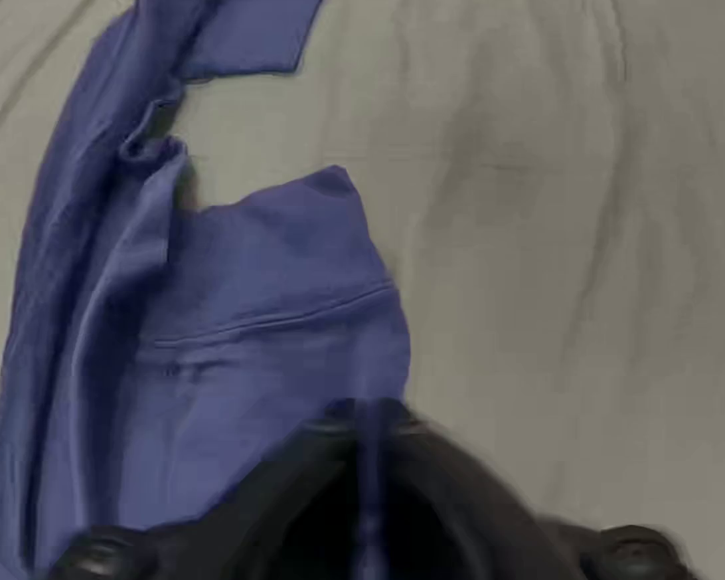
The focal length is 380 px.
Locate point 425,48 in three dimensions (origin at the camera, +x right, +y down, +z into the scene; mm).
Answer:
(32, -119, 161)

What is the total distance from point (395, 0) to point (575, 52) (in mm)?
108

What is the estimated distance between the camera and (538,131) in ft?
0.485

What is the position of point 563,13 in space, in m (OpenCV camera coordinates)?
(0.127, -0.168, 0.170)

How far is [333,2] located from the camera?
6.89 inches

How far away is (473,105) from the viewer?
5.89 inches

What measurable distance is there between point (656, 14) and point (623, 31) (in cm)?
6.8

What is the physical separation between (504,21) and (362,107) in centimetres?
10.8

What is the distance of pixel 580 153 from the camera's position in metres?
0.146

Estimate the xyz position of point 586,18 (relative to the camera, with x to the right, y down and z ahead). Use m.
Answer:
(0.144, -0.167, 0.169)

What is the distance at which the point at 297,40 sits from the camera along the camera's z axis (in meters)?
0.166

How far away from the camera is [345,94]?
15.4cm

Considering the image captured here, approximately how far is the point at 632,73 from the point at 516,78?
8.3 centimetres

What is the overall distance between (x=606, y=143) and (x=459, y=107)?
0.074 meters

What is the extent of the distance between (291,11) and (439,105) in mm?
109

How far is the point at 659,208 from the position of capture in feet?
0.454

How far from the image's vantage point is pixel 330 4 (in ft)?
0.573

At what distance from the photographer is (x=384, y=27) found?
167mm
